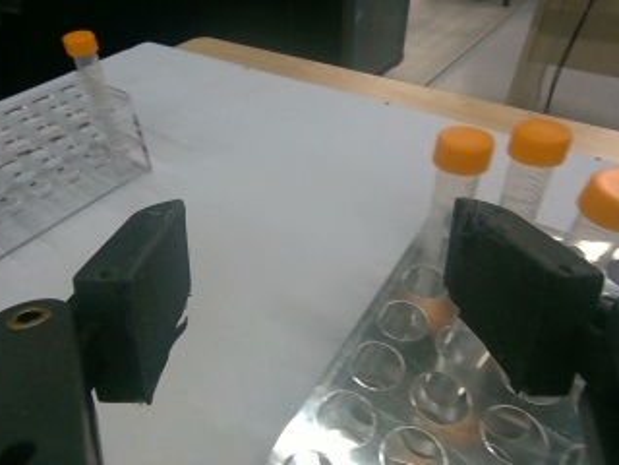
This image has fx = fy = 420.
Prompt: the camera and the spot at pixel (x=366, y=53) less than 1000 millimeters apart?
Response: Nope

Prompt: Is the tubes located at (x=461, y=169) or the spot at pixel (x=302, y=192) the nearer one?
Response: Pretty sure it's the tubes located at (x=461, y=169).

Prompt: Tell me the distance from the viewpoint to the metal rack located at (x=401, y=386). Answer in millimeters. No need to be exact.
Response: About 148 millimeters from the camera.

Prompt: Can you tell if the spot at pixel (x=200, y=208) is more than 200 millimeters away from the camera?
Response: Yep

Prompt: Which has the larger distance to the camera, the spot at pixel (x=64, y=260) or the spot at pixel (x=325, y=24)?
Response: The spot at pixel (x=325, y=24) is deeper.

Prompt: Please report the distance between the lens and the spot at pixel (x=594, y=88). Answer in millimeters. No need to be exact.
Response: Roughly 1999 millimeters.

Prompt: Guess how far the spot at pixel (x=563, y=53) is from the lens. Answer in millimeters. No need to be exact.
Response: 1337 millimeters or so.

